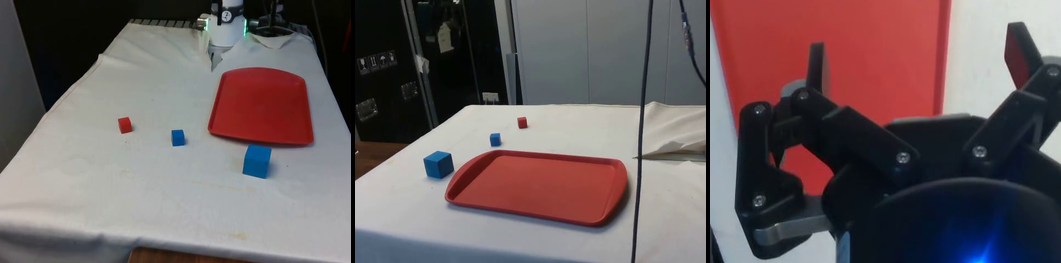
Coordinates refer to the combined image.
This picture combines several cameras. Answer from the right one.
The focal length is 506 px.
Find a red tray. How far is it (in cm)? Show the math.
Location: (826, 28)
Endpoints: (714, 31), (947, 28)
Size in pixels = sqrt((947 - 714)**2 + (31 - 28)**2) = 233 px
True size ~ 25.8 cm
Distance = focal length * true size / size in pixels = 506 * 25.8 / 233 = 56.0 cm
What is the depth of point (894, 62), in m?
0.599
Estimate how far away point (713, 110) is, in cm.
64.7
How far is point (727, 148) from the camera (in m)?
0.683
